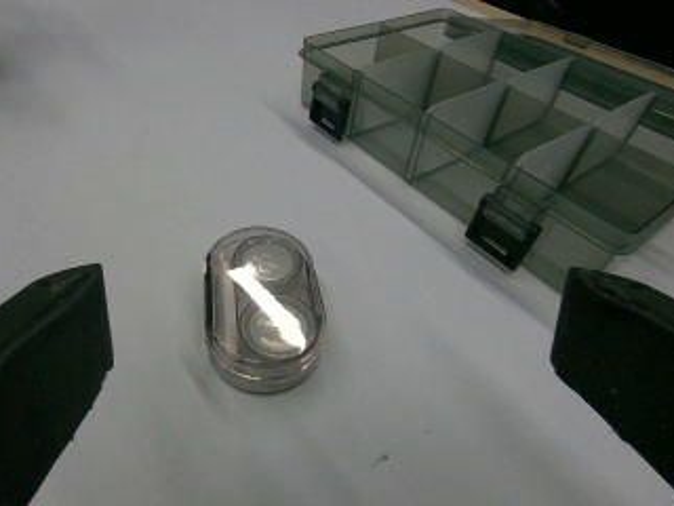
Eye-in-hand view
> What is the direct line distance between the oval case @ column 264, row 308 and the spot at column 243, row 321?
0.9 cm
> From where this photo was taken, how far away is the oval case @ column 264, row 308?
15.4 cm
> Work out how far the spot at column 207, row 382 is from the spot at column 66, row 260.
8.4 cm
